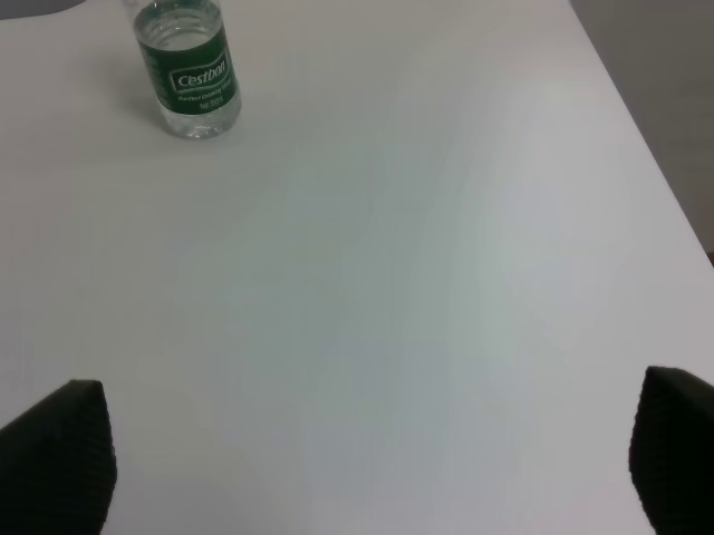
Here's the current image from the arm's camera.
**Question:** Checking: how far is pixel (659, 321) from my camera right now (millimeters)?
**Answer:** 411 mm

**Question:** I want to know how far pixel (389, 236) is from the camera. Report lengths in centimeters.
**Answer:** 43.9 cm

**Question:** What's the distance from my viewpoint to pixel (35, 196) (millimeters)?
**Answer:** 438 mm

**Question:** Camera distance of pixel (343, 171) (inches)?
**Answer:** 18.6 in

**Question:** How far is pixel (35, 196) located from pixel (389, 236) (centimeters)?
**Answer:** 22.8 cm

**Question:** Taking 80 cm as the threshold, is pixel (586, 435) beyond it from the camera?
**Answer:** no

